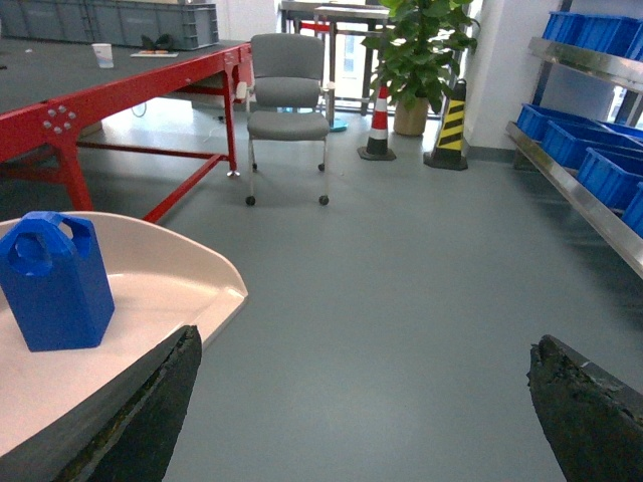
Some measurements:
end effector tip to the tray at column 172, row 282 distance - 27.2 centimetres
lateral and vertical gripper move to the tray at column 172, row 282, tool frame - left: 14.2 centimetres, then down: 12.2 centimetres
